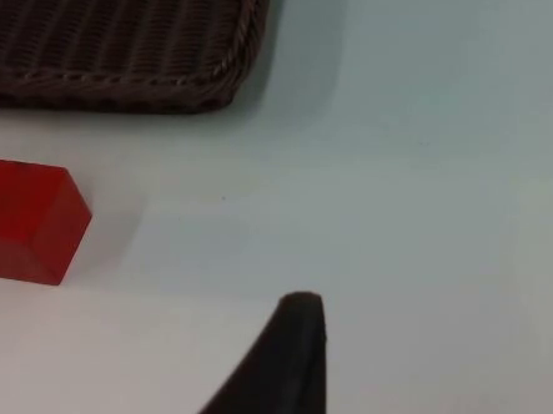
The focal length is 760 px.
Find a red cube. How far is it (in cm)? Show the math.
Pixel: (23, 220)
Endpoints: (17, 279), (31, 164)
Apparent size = sqrt((31 - 17)^2 + (279 - 164)^2) = 116 px
Real size ≈ 6.5 cm
Depth = focal length * real size / apparent size = 760 * 6.5 / 116 = 42.6 cm
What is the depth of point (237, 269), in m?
0.435
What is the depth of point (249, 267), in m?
0.436
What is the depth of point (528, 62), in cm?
53.4
